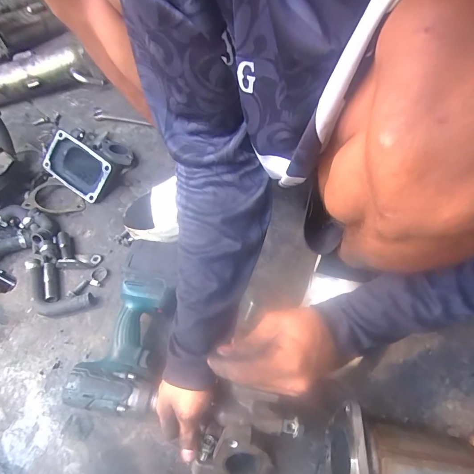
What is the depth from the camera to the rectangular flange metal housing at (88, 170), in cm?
75.7
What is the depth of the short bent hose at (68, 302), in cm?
60.6
